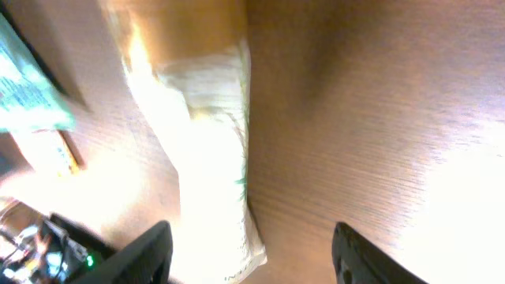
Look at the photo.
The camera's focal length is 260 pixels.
Depth-wise, along the approach, the teal packet @ 34,110 lies in front of the fingers by 12.2 cm.
Relative to the end effector, the teal packet @ 34,110 falls on the left.
